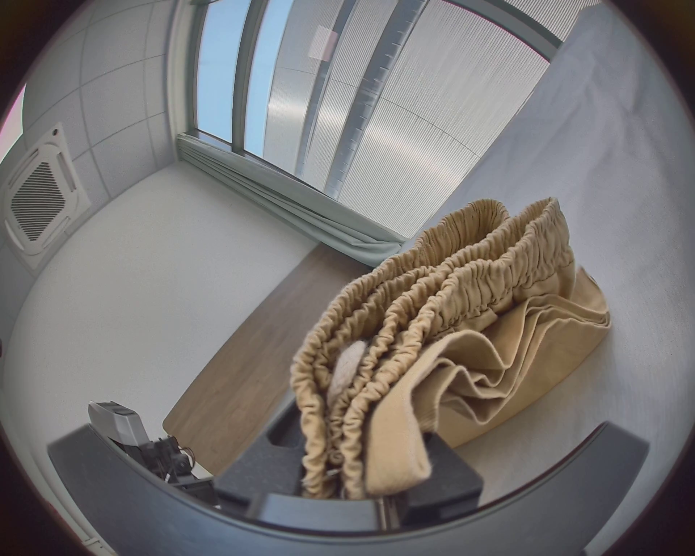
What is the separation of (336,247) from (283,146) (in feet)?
2.665

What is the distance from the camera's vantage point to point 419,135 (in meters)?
0.728

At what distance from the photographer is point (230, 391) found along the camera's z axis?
27.71 inches

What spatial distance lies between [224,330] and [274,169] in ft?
3.799

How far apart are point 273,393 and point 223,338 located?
1.237 feet

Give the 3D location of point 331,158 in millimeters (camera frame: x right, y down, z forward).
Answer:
(-92, -724, 1009)

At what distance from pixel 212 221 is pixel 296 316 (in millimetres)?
994

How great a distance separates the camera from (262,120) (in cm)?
107.2

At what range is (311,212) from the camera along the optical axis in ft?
3.847

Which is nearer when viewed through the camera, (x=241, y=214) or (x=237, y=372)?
(x=237, y=372)

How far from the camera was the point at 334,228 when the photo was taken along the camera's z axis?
1.175 meters

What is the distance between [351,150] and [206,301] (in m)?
1.184

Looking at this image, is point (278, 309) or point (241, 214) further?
point (241, 214)

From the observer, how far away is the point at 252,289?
1.037 metres

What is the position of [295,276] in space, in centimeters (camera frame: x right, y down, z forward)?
(-31.6, -1.2, 114.3)

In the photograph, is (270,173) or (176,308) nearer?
(176,308)

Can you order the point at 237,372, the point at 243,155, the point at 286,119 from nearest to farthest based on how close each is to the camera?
the point at 237,372 < the point at 286,119 < the point at 243,155

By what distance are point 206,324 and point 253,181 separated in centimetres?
103.6

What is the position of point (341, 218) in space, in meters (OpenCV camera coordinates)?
(-0.034, -0.374, 1.141)

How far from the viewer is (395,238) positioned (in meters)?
1.096

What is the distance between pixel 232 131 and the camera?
3.799ft

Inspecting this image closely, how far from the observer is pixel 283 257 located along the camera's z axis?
122.0 centimetres

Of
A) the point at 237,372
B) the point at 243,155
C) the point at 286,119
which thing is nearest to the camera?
the point at 237,372
